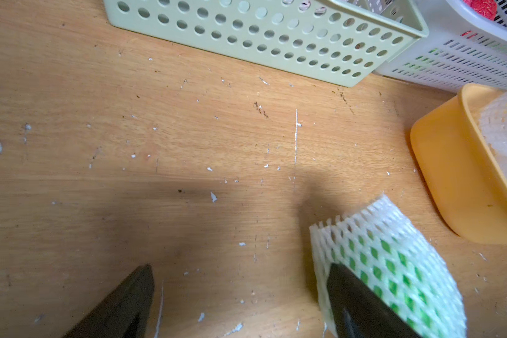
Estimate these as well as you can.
1. To drag the yellow tray near (x=480, y=208) across to the pale green basket near (x=224, y=10), does it go up or down in the image?
up
2. Which side of the image would the pale green basket near (x=224, y=10) move toward on its way to the yellow tray near (x=480, y=208), the left or the right?
right
3. Would advancing the gripper 60 mm along its pointing direction carry the fingertips beyond the point level with the pale green basket near (x=224, y=10)? (Y/N)
N
